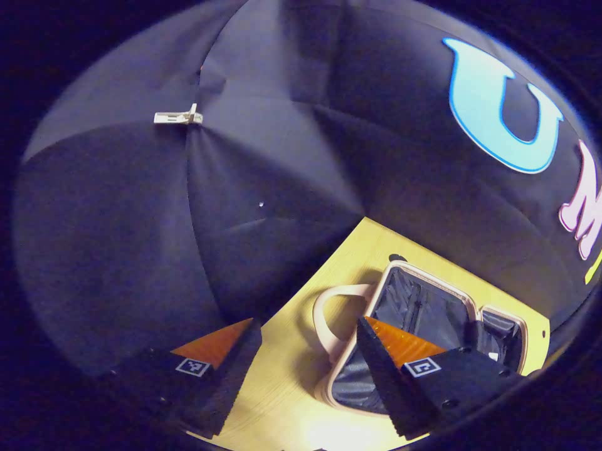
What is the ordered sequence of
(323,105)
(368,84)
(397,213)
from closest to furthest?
(368,84)
(323,105)
(397,213)

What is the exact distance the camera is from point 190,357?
71 mm

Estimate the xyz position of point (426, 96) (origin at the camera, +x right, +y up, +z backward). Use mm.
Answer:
(223, 270, -237)

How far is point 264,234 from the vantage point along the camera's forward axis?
542mm

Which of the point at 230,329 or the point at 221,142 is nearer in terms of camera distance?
the point at 230,329

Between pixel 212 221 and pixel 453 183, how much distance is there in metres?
0.567

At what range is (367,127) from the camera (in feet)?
1.153

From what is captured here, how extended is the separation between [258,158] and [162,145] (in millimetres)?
228

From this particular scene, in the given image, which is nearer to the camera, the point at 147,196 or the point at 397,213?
the point at 147,196

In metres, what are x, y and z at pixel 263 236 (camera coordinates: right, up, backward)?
(-0.104, -0.034, -0.542)

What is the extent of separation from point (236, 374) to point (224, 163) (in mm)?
435

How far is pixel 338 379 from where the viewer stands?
0.538 ft

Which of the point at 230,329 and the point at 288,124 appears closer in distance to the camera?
the point at 230,329

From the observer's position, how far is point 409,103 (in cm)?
26.7

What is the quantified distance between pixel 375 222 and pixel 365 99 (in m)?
0.364

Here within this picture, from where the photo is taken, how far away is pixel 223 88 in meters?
0.320

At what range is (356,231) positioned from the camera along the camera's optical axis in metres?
0.491

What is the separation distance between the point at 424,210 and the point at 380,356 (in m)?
0.426

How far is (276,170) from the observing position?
45.0 cm

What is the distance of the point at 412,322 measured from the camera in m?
0.246

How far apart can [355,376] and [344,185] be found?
452 millimetres

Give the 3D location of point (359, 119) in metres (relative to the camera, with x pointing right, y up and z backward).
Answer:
(0.118, 0.248, -0.349)

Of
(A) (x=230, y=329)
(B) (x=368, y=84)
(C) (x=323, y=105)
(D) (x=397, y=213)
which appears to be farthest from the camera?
(D) (x=397, y=213)
